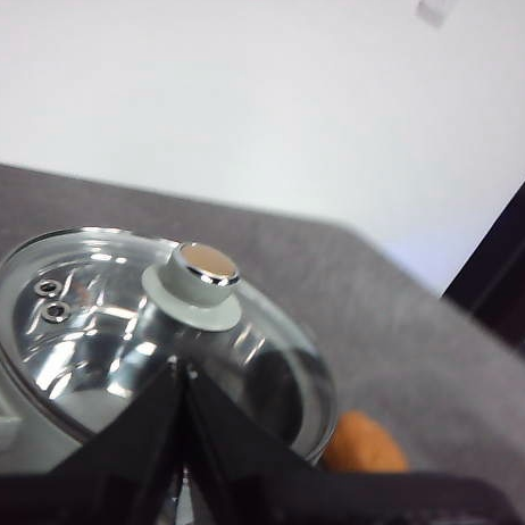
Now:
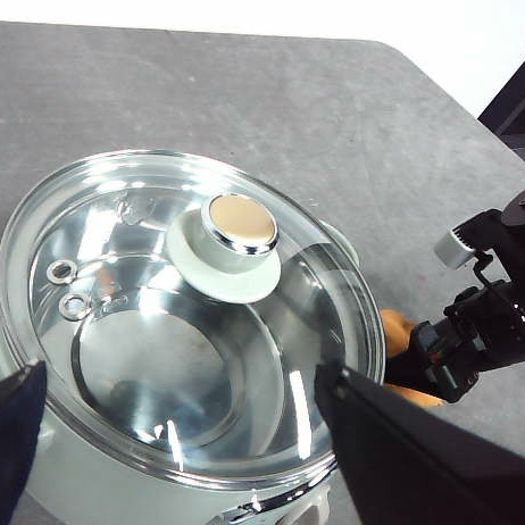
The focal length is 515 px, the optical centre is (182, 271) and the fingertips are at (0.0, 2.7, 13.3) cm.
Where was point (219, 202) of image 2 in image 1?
[190, 248]
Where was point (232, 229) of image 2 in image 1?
[201, 266]
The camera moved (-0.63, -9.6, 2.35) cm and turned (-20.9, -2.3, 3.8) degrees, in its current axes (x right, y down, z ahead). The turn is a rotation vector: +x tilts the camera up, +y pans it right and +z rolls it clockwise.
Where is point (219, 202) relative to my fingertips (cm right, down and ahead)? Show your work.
Same point in image 1: (190, 248)
Lens distortion: small
With the camera's turn undone = (190, 248) rotated by (20.9, 2.3, -3.8) degrees = (204, 46)
Disparity in y = 46 - 202 = -156 px
Pixels from centre = 46 - 271 = -225 px
Depth = (focal length * move down - pixels from centre * move ahead) / disparity = (515 * (-9.6) - (-225) * 2.35) / (-156) = (-4944 - (-528.75)) / (-156) = -4415.25 / (-156) = 28.3 cm
Right of the camera = (x - centre x) * depth / focal length = (219 - 182) * 28.3 / 515 = 2.0 cm
Down from the camera = (y - centre y) * depth / focal length = (202 - 271) * 28.3 / 515 = -3.8 cm
From the fingertips = (right, down, depth) - fingertips = (2.0, -3.8, 28.3) - (0.0, 2.7, 13.3) = (2.0, -6.5, 15.0) cm
Between the fingers? no
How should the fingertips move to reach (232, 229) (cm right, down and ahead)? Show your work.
Same point in image 1: (201, 266)
Lens distortion: small
With the camera's turn undone = (201, 266) rotated by (20.9, 2.3, -3.8) degrees = (217, 66)
Disparity in y = 66 - 229 = -163 px
Pixels from centre = 66 - 271 = -205 px
Depth = (focal length * move down - pixels from centre * move ahead) / disparity = (515 * (-9.6) - (-205) * 2.35) / (-163) = (-4944 - (-481.75)) / (-163) = -4462.25 / (-163) = 27.4 cm
Right of the camera = (x - centre x) * depth / focal length = (232 - 182) * 27.4 / 515 = 2.7 cm
Down from the camera = (y - centre y) * depth / focal length = (229 - 271) * 27.4 / 515 = -2.2 cm
From the fingertips = (right, down, depth) - fingertips = (2.7, -2.2, 27.4) - (0.0, 2.7, 13.3) = (2.7, -4.9, 14.1) cm
Between the fingers? no
